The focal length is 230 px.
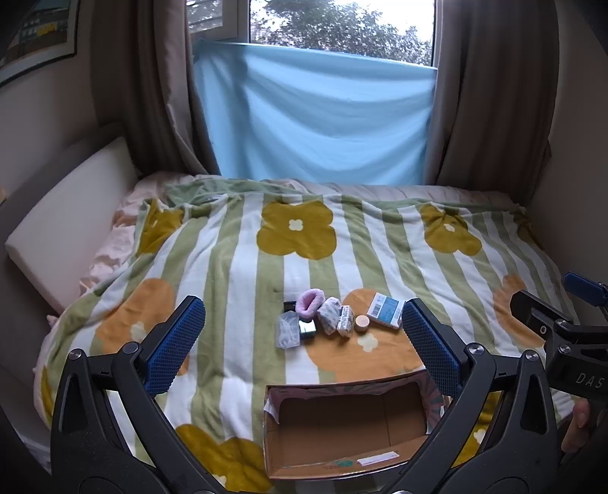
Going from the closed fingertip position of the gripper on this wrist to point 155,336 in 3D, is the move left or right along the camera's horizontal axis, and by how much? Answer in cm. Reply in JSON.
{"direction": "left", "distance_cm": 5.7}

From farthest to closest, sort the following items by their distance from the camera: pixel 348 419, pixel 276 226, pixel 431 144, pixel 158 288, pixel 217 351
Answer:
1. pixel 431 144
2. pixel 276 226
3. pixel 158 288
4. pixel 217 351
5. pixel 348 419

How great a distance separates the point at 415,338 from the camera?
88 mm

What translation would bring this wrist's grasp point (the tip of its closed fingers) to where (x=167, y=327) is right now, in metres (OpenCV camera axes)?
(-0.054, 0.005, -0.056)

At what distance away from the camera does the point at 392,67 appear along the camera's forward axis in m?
0.753

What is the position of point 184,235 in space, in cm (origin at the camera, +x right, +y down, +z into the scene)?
(-37.3, 1.5, 65.8)

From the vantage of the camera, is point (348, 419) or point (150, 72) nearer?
point (348, 419)

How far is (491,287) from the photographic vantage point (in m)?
0.532

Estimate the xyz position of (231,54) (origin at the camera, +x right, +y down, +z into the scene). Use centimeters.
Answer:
(-29.3, -73.4, 70.7)

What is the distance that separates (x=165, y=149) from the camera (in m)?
0.859

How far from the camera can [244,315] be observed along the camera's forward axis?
50.1 cm

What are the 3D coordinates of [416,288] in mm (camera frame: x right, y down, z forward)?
(323, 166, 570)

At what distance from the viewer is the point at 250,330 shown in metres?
0.472

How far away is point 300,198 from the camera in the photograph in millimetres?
840

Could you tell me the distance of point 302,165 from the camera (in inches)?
43.39

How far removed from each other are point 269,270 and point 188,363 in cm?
33.4

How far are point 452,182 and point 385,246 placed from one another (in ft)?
2.323

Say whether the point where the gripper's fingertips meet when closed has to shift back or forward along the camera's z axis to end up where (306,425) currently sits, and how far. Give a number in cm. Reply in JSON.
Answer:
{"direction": "forward", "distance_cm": 19.3}

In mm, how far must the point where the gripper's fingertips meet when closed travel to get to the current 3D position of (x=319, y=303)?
409

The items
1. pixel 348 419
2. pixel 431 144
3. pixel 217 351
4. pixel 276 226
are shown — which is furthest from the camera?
pixel 431 144

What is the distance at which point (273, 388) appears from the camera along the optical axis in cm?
32.4

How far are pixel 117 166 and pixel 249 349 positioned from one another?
36.84 inches

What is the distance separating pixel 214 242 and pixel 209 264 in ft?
0.290

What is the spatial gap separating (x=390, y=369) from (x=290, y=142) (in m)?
0.985

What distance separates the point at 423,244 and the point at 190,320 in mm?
766

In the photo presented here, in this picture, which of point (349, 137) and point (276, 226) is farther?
point (349, 137)

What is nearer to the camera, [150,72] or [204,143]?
[150,72]
